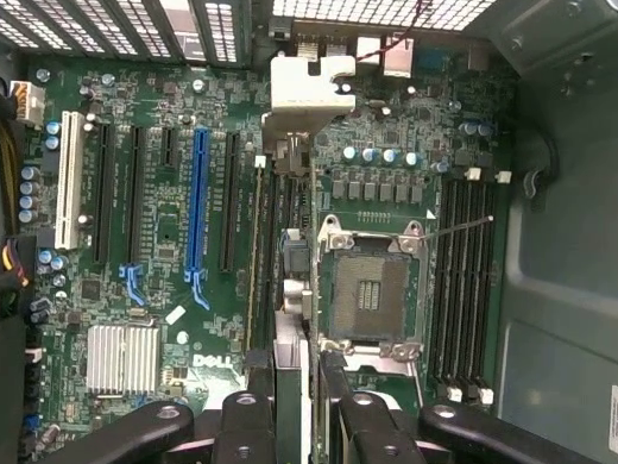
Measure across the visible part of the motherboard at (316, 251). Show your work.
True span ≈ 30.6 cm
Edges: (36, 257), (502, 248)
Span in the image = √((502 - 36)² + (257 - 248)²) = 466 px
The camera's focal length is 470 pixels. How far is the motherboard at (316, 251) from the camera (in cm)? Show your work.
Distance from the camera = focal length × true span / span in the image = 470 × 30.6 / 466 = 30.9 cm
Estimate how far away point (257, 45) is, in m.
0.29
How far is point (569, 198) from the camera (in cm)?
25.9
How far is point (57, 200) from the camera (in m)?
0.30
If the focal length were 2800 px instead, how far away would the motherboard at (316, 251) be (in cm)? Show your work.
Distance from the camera = focal length × true span / span in the image = 2800 × 30.6 / 466 = 183.9 cm
